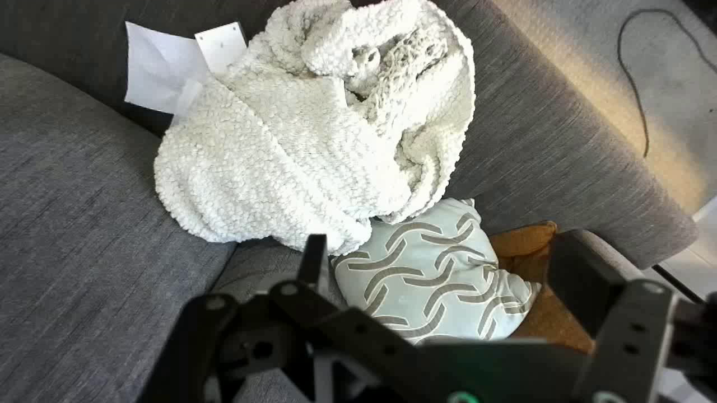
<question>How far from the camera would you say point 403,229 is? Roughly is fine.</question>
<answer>About 80 cm</answer>
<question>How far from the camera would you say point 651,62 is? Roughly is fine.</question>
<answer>About 128 cm</answer>
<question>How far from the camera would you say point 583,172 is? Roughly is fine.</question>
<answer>About 90 cm</answer>
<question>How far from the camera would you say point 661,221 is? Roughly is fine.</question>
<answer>About 95 cm</answer>
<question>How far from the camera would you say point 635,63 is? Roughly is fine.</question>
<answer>About 128 cm</answer>
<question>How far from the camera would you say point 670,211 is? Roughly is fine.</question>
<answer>About 94 cm</answer>
